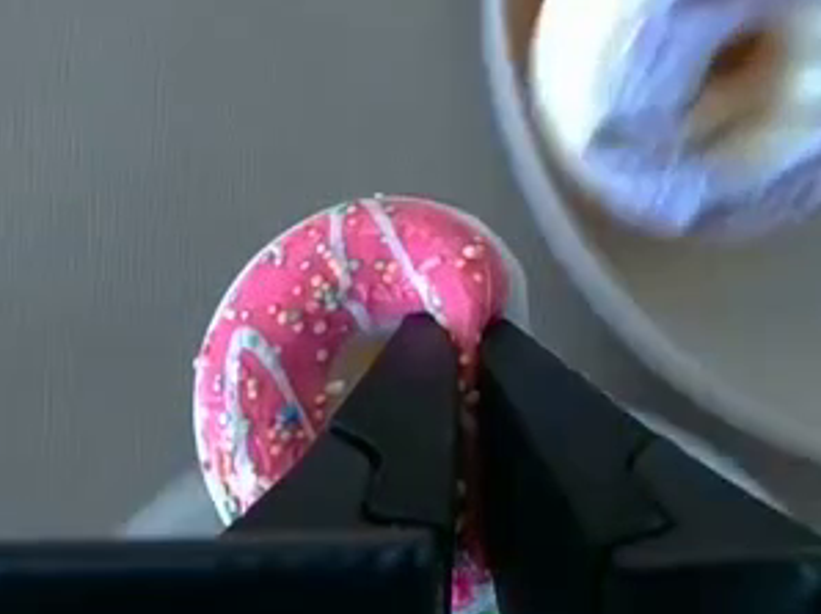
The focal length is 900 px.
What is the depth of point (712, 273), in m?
0.212
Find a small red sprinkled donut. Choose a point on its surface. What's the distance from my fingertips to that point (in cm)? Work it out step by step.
Where the fingertips would meet: at (480, 368), depth ≈ 11.0 cm
Small red sprinkled donut: at (381, 260), depth ≈ 10.9 cm
Ahead = object depth - fingertip depth = 10.9 - 11.0 = -0.1 cm
Right of the fingertips ≈ -1.2 cm
Down from the fingertips ≈ -1.3 cm
Total distance = √(ahead² + right² + down²) = √((-0.1)² + (-1.2)² + (-1.3)²) = 1.8 cm
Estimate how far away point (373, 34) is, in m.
0.212
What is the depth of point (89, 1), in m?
0.201
